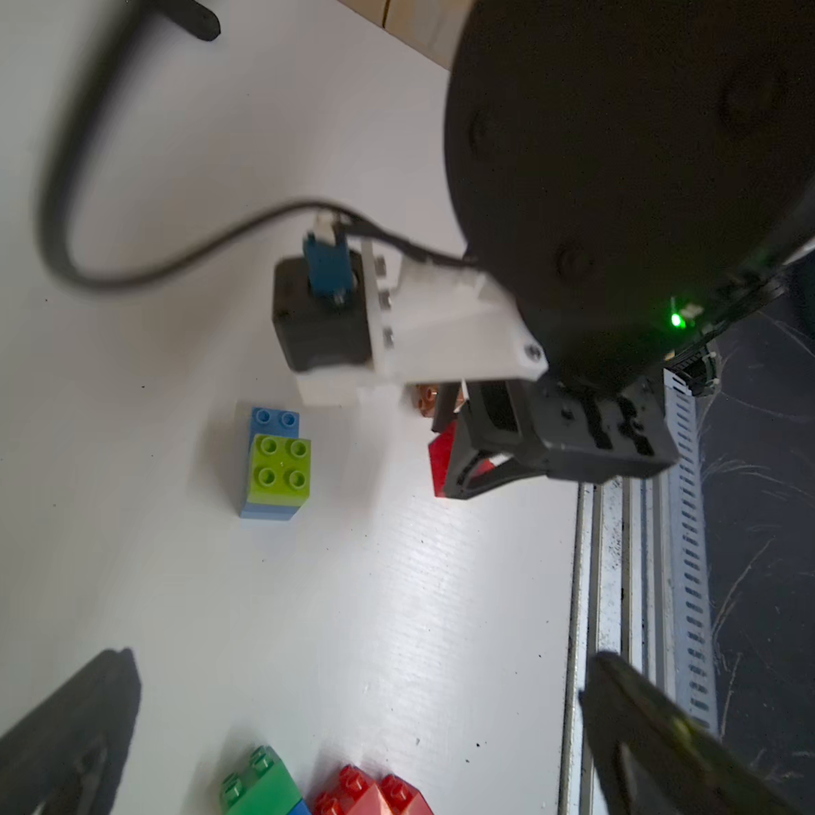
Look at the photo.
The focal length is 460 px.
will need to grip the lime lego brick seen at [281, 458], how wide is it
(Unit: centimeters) Close to 3.5 centimetres.
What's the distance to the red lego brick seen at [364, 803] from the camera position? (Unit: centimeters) Close to 22.7 centimetres.
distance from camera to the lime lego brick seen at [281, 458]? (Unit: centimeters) The lime lego brick seen at [281, 458] sits about 27.0 centimetres away.
